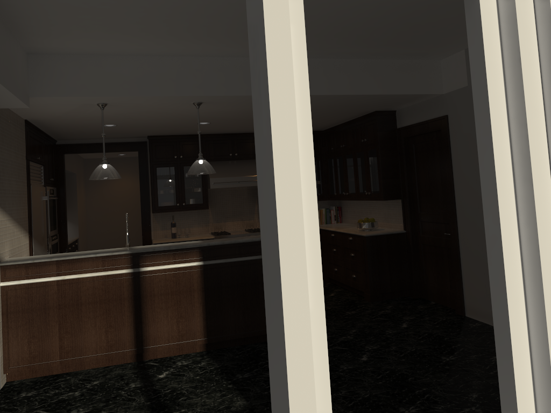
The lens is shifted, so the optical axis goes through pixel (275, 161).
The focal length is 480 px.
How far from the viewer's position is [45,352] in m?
4.37

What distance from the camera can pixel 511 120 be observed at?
1358 millimetres

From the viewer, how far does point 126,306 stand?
4586 millimetres

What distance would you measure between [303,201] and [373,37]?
3784 millimetres

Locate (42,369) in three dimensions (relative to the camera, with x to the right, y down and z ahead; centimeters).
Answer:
(-217, 193, 441)

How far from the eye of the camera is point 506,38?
136 centimetres

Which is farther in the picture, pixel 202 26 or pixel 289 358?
pixel 202 26

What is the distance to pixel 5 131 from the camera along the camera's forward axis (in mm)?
4704

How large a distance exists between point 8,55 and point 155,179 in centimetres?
407

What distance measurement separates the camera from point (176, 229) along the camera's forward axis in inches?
305

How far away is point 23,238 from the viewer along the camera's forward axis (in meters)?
5.20

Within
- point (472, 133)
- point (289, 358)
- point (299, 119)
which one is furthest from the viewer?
point (472, 133)

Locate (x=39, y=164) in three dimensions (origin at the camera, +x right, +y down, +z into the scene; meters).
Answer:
(-3.13, 0.04, 6.29)

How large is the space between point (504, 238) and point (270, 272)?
682mm

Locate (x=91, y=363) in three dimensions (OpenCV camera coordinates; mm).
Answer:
(-1756, 1923, 4527)

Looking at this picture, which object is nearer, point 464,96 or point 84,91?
point 84,91

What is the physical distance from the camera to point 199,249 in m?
4.81

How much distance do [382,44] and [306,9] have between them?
1383 mm

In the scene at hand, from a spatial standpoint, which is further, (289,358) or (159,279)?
(159,279)

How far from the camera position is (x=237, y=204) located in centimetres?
830

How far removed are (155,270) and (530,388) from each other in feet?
12.7

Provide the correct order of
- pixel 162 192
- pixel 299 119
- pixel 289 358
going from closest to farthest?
pixel 289 358 → pixel 299 119 → pixel 162 192

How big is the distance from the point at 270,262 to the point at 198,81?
3.94 metres
